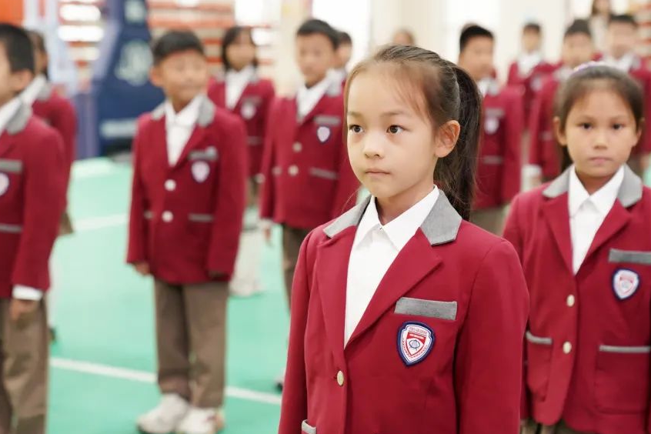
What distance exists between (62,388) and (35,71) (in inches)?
63.1

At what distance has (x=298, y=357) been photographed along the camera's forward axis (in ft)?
5.51

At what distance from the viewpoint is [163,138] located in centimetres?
357

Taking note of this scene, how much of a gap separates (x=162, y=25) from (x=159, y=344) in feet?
37.0

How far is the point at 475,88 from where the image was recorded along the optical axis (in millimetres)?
1639

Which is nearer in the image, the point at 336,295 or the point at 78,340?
the point at 336,295

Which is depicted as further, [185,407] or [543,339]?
[185,407]

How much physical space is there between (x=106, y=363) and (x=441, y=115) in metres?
3.37

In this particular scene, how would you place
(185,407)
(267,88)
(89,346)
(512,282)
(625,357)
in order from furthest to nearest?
1. (267,88)
2. (89,346)
3. (185,407)
4. (625,357)
5. (512,282)

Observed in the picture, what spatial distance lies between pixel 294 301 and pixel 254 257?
13.7 ft

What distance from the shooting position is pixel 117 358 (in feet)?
15.2

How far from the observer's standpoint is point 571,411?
218 cm

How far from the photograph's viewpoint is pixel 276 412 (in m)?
3.94

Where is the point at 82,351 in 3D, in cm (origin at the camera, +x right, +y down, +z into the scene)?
(-121, 67, 475)

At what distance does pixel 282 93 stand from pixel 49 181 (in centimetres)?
1350

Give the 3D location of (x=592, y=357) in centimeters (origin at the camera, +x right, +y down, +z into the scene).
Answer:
(61, 32, 217)

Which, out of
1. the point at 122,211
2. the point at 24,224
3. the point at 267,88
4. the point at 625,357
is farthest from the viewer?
the point at 122,211

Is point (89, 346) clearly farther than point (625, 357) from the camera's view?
Yes

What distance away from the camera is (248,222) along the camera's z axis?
5643 mm

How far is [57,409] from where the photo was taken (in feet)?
13.1

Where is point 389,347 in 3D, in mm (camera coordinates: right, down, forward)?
(104, 212, 1538)

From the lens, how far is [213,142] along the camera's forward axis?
3558 millimetres

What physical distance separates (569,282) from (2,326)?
1847 millimetres
